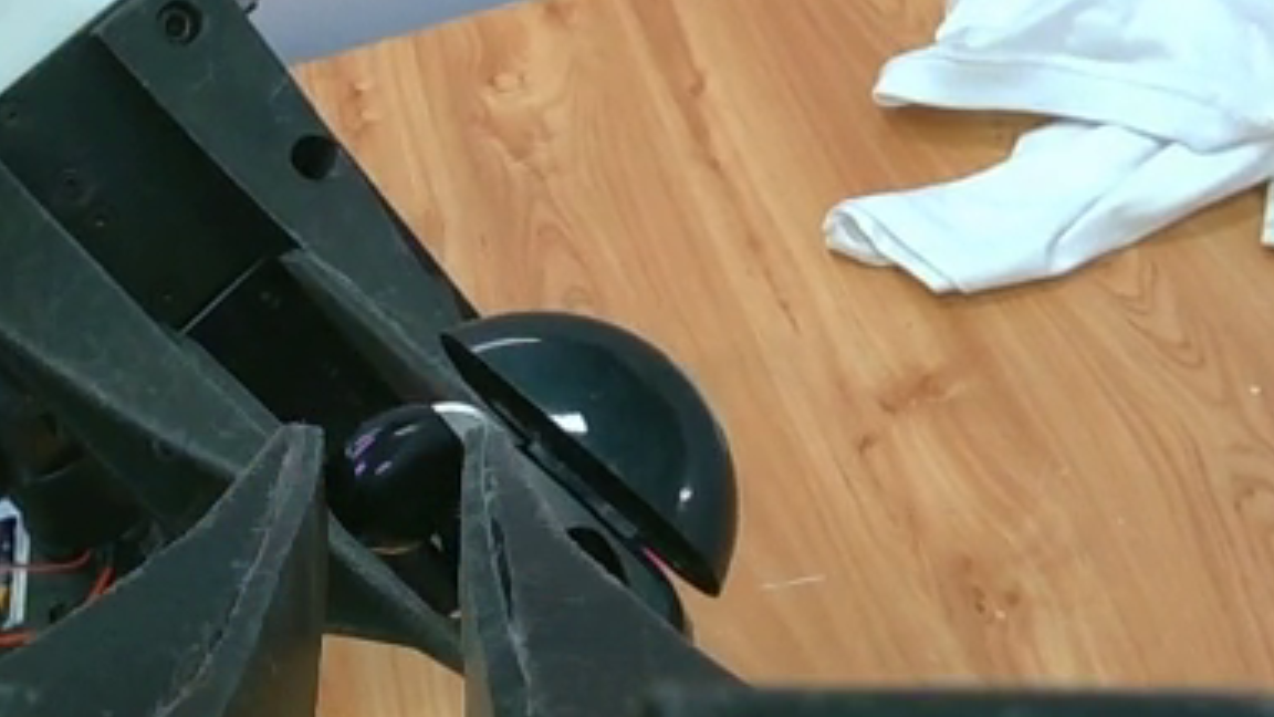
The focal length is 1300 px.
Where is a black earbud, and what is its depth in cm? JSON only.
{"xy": [396, 463], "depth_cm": 14.1}
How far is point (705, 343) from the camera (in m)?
0.541
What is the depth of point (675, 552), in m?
0.153
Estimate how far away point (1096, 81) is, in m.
0.554
